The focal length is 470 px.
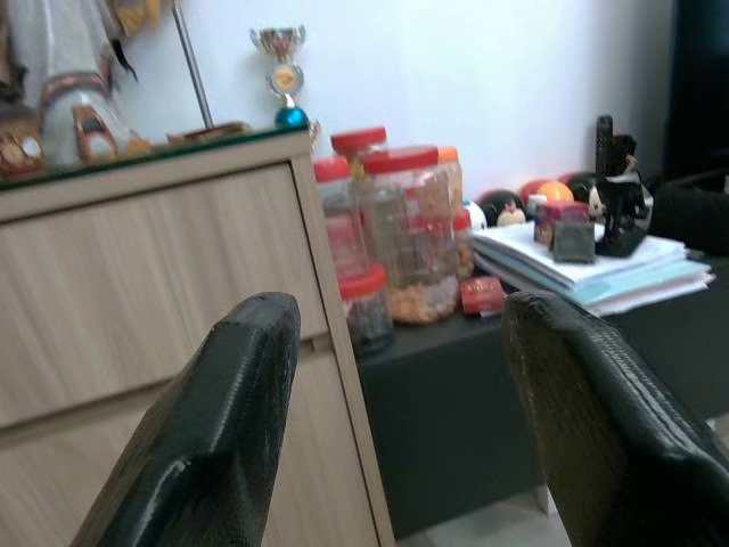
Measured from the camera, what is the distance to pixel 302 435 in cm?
45.1

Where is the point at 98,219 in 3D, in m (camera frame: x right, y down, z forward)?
(-0.200, -0.041, 0.347)

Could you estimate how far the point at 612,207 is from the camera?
0.745 m

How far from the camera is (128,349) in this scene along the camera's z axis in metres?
0.380

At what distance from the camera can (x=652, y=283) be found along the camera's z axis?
0.696 metres

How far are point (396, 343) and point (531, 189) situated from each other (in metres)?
0.551

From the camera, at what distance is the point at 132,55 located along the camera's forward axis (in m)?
0.806

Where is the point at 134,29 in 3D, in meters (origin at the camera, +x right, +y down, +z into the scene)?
(-0.381, -0.408, 0.765)

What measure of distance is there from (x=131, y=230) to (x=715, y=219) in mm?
923

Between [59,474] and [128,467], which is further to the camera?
[59,474]

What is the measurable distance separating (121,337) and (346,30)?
750mm

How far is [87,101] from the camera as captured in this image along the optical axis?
58.0cm

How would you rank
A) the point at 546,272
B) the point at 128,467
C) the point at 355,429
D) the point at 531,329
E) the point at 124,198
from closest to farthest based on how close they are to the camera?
1. the point at 128,467
2. the point at 531,329
3. the point at 124,198
4. the point at 355,429
5. the point at 546,272

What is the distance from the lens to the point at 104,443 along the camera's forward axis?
1.311ft

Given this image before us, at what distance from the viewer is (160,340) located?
38.5 centimetres

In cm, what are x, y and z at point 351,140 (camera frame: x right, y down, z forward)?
(-2.1, -23.1, 79.8)

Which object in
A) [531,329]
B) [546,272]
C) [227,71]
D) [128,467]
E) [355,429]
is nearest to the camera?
[128,467]

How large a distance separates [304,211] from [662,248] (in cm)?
64.5

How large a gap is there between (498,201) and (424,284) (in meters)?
0.356

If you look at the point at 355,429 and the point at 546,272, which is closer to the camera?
the point at 355,429

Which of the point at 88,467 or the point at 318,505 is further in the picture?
the point at 318,505

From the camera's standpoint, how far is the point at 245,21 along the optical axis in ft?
2.762

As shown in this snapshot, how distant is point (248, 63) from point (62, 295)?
0.655m
